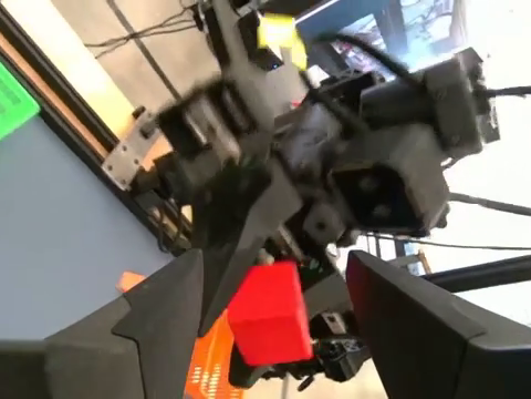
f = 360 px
Operator: Could you tell me the width of the red block @ (267,315) (mm)?
Robot: 31
